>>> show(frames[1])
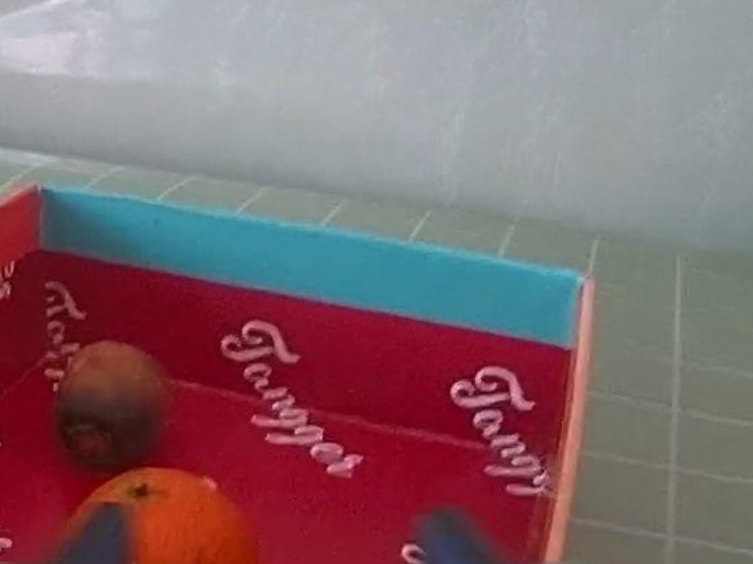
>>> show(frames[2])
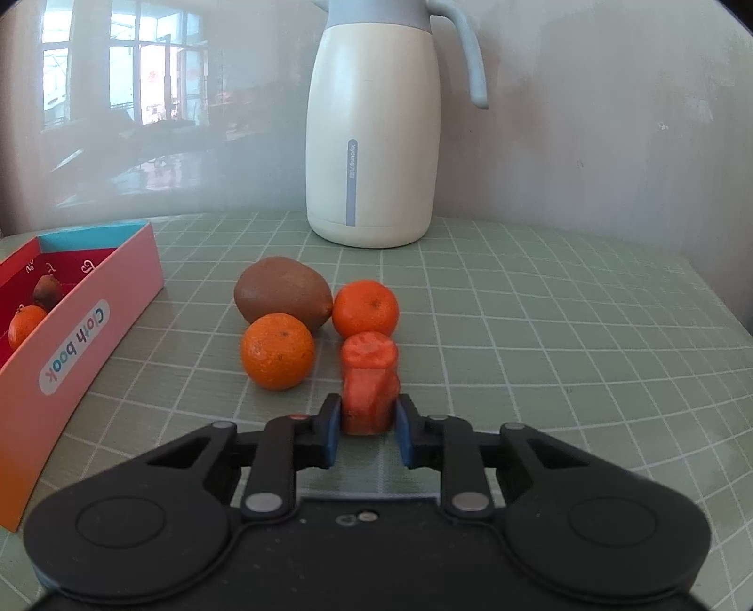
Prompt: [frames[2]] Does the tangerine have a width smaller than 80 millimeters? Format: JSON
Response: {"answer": true}

